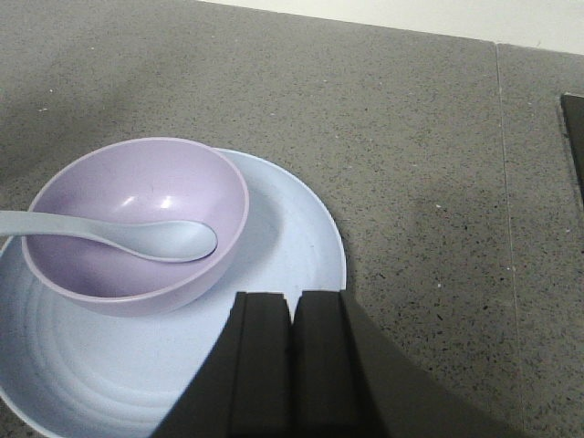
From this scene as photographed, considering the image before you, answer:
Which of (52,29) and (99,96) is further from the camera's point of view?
(52,29)

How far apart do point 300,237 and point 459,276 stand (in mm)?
117

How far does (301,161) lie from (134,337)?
200mm

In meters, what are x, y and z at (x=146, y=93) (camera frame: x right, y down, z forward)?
(-0.148, -0.113, 0.467)

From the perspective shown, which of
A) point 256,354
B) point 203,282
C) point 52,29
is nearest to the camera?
point 256,354

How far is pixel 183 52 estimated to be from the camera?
522 mm

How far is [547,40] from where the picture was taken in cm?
54.0

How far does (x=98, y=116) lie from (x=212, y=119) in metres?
0.109

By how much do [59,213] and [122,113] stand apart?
0.576ft

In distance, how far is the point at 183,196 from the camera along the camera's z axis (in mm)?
339

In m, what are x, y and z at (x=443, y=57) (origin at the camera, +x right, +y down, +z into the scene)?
(0.176, -0.169, 0.528)

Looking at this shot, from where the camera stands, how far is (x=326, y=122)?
442 millimetres

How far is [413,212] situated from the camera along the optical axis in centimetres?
36.7

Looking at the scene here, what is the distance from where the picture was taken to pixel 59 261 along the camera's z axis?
0.923 ft

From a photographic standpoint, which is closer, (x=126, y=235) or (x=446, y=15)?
(x=126, y=235)

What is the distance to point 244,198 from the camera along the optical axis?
11.35 inches

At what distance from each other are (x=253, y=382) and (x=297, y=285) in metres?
0.236

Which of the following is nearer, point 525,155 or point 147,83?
point 525,155

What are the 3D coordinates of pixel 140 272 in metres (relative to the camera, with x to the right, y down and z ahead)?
(-0.102, 0.046, 0.309)

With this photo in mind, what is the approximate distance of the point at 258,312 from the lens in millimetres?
96

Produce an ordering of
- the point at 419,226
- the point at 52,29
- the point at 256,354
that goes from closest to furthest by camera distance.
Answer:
the point at 256,354 → the point at 419,226 → the point at 52,29

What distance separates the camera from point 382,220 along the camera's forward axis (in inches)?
14.18
